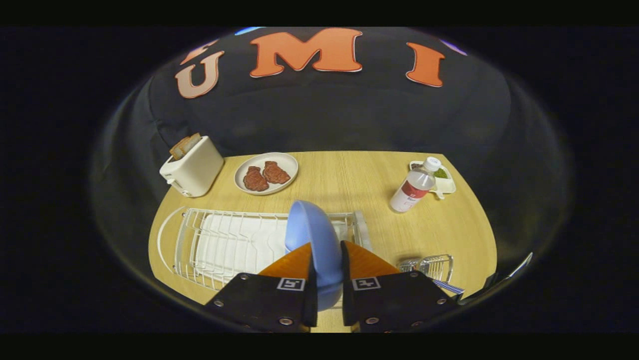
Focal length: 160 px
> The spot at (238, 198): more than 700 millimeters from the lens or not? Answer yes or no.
no
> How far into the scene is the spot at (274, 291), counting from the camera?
The depth is 6.1 centimeters.
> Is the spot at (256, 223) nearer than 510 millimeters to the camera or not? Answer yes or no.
yes
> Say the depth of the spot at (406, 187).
Somewhere near 30.1 centimeters.
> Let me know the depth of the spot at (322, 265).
10.1 centimeters or so.
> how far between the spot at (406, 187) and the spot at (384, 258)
About 18.0 centimeters apart.
